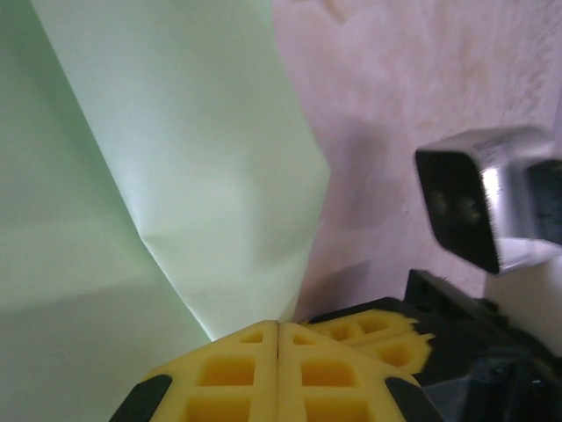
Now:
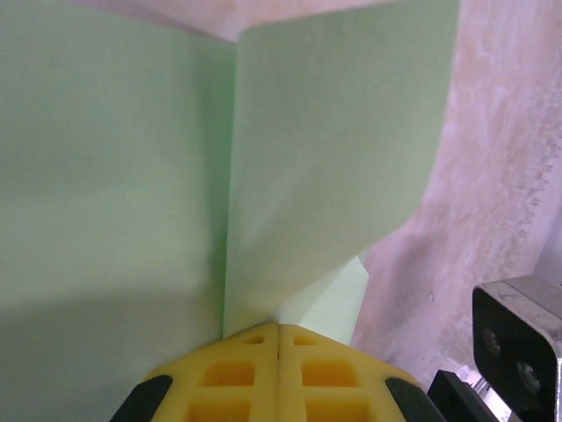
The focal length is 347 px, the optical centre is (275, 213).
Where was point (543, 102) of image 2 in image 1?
[491, 18]
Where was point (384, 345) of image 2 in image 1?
[357, 246]
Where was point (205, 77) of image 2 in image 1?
out of view
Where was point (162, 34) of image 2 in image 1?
out of view
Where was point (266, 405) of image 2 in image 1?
on the gripper
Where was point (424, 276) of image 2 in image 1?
[389, 178]
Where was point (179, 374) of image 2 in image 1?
on the gripper
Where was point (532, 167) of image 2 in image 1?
[497, 92]
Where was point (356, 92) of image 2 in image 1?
out of view
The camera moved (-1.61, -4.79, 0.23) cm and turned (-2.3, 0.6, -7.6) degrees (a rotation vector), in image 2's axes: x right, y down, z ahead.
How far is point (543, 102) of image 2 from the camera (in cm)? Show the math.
Same point in image 1: (491, 18)
Lens distortion: small
With the camera's turn undone = (491, 18) rotated by (2.3, -0.6, 7.6) degrees = (516, 32)
Parallax in y = 32 - 102 = -70 px
Pixels from centre = 32 - 213 = -181 px
Depth = (focal length * move down - pixels from centre * move ahead) / parallax = (347 * (-4.79) - (-181) * 0.23) / (-70) = (-1662.13 - (-41.63)) / (-70) = -1620.5 / (-70) = 23.1 cm
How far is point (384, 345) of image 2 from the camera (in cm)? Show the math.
Same point in image 1: (357, 246)
Lens distortion: small
With the camera's turn undone = (357, 246) rotated by (2.3, -0.6, 7.6) degrees = (349, 242)
Parallax in y = 242 - 345 = -103 px
Pixels from centre = 242 - 213 = 29 px
Depth = (focal length * move down - pixels from centre * move ahead) / parallax = (347 * (-4.79) - 29 * 0.23) / (-103) = (-1662.13 - 6.67) / (-103) = -1668.8 / (-103) = 16.2 cm
